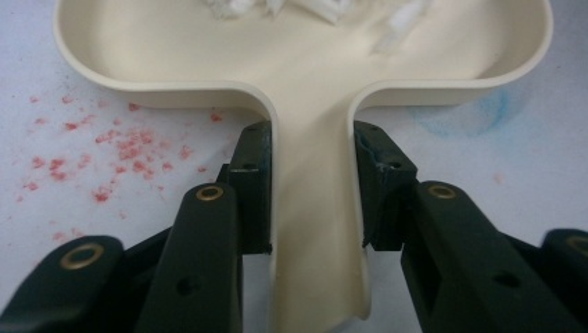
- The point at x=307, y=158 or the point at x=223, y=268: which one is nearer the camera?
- Pretty sure it's the point at x=223, y=268.
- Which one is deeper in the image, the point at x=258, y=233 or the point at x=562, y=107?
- The point at x=562, y=107 is further.
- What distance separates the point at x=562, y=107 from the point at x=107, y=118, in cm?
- I get 18.5cm.
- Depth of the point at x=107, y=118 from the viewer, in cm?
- I'd estimate 11.7cm.
